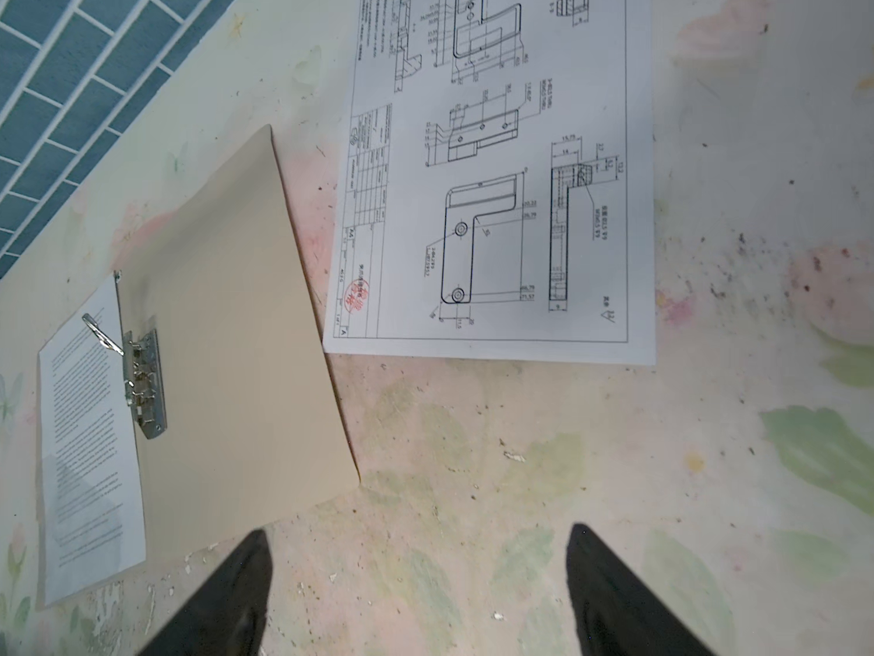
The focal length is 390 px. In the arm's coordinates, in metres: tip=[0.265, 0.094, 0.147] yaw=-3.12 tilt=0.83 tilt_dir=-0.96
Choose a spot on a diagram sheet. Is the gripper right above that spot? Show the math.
Diagram sheet: pixel (494, 239)
Going straight down, the gripper lands at: (540, 464)
Offset right in the image ≈ -0.018 m
Offset up in the image ≈ 0.121 m
Image right, in the arm's axes = (cos(yaw), sin(yaw)) = (cos(-3.12), sin(-3.12)) = (-1.000, -0.022)
Image up, in the arm's axes = (-sin(yaw), cos(yaw)) = (0.022, -1.000)
Move = offset right × image right + offset up × image up = -0.018 × (-1.000, -0.022) + 0.121 × (0.022, -1.000) = (0.021, -0.121) m
Target = tip + move = (0.265, 0.094) + (0.021, -0.121) = (0.286, -0.027) m
Distance to move = √(0.021² + (-0.121)²) = 0.123 m
Lined up (within 0.02 m)? 0.123 ≥ 0.02, so no
